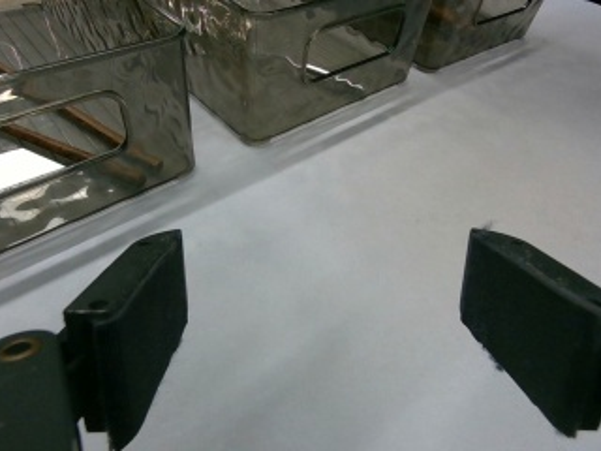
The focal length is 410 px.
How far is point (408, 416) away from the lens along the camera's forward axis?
0.481 ft

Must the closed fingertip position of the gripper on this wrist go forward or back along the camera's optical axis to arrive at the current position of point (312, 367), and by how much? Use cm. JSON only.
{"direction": "forward", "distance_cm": 4.3}

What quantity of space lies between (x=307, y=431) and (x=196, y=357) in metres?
0.048

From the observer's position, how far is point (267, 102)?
22.3cm

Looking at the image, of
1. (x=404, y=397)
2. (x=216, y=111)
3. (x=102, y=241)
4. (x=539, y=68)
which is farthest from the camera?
(x=539, y=68)

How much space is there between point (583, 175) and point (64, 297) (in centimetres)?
29.3

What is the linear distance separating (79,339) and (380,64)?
257 mm

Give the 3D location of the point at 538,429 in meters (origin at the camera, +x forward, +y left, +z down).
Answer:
(0.149, -0.086, 0.074)

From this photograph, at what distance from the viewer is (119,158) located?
0.598ft

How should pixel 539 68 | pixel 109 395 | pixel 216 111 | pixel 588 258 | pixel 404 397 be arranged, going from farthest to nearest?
pixel 539 68 > pixel 216 111 > pixel 588 258 > pixel 404 397 > pixel 109 395

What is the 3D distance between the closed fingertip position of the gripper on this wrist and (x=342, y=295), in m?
0.071

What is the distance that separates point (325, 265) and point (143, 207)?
9.5 centimetres

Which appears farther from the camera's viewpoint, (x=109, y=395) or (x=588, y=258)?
(x=588, y=258)

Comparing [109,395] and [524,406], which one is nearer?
[109,395]

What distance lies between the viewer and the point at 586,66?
36.2 centimetres

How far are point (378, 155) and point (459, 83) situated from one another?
0.124m

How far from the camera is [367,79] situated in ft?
0.893

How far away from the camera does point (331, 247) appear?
19.6 centimetres

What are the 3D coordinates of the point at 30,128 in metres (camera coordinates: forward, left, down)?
(0.227, 0.154, -0.055)

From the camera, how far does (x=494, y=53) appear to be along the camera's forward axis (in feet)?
1.179

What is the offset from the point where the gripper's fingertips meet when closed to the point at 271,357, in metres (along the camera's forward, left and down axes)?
(0.043, 0.019, 0.044)

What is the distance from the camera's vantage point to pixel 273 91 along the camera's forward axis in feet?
0.720

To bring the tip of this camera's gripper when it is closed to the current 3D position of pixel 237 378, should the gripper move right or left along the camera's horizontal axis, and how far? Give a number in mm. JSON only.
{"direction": "left", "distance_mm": 31}

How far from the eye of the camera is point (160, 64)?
16.7 centimetres

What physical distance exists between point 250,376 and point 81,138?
16.7 centimetres

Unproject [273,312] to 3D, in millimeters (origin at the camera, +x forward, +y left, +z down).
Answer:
(169, 11, 36)

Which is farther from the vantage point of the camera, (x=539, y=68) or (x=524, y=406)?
(x=539, y=68)
